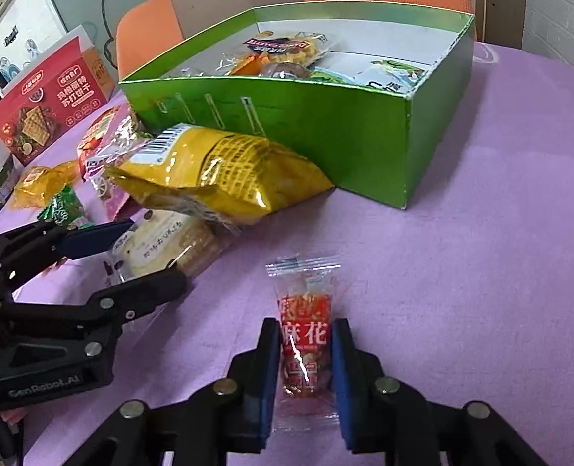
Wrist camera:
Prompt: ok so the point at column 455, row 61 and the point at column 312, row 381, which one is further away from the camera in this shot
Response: My answer is the point at column 455, row 61.

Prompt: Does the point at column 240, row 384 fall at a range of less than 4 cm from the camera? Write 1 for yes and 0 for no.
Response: 0

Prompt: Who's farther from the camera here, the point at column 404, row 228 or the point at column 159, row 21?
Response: The point at column 159, row 21 is further away.

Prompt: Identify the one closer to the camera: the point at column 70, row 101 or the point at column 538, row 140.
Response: The point at column 538, row 140, by the look of it.

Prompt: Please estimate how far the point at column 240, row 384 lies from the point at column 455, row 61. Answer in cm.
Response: They're about 21.1 cm apart.

